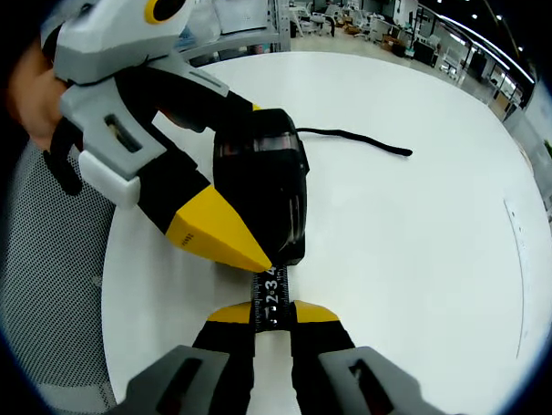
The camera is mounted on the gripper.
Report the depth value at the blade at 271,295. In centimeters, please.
Looks like 10.8cm.

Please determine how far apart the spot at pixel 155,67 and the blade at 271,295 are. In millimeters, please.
About 164mm apart.

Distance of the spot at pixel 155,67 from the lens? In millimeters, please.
The depth is 80mm.

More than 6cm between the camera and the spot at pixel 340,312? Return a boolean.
true

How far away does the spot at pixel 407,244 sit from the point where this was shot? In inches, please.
Close to 5.3in.

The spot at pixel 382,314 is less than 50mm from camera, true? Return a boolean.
false

